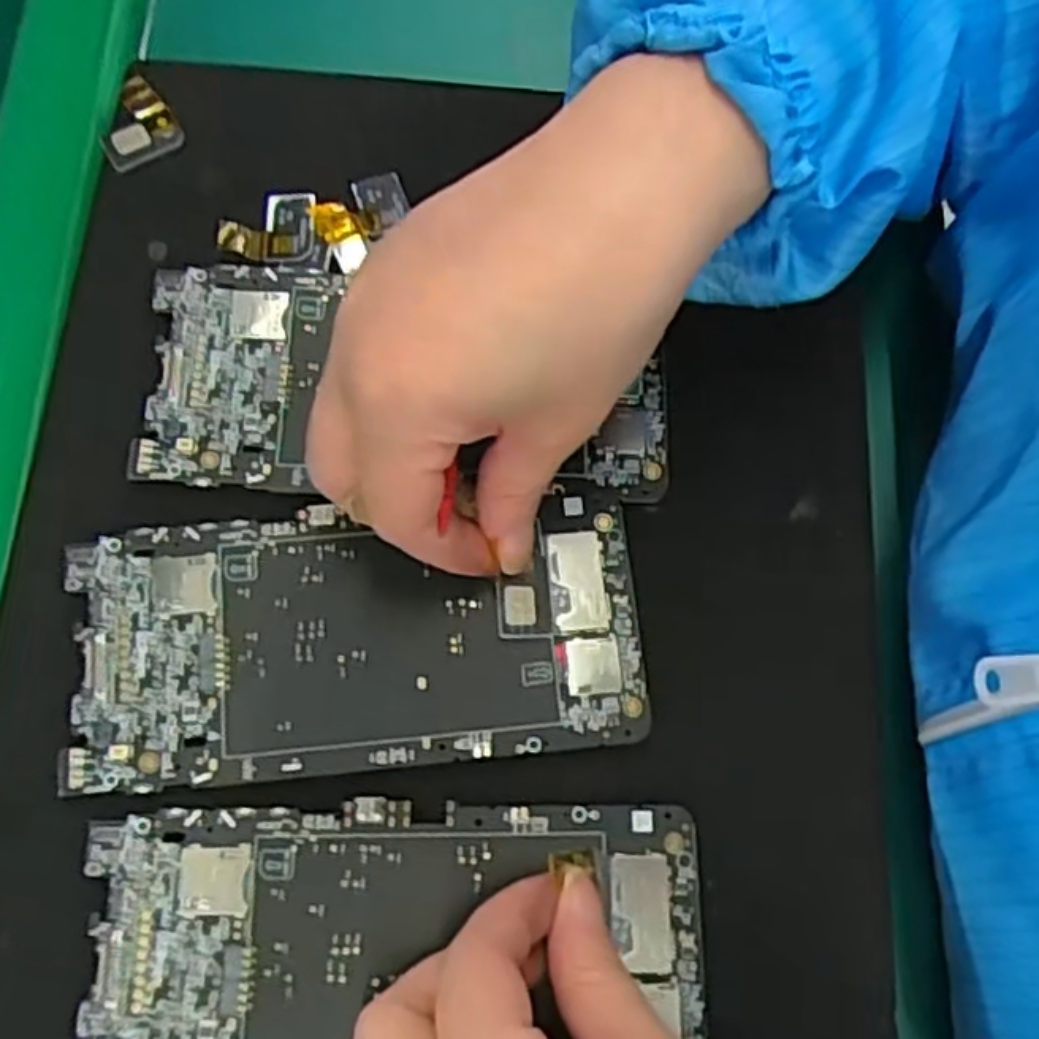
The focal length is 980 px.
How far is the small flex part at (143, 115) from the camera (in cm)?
33.2
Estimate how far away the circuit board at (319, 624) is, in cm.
27.3
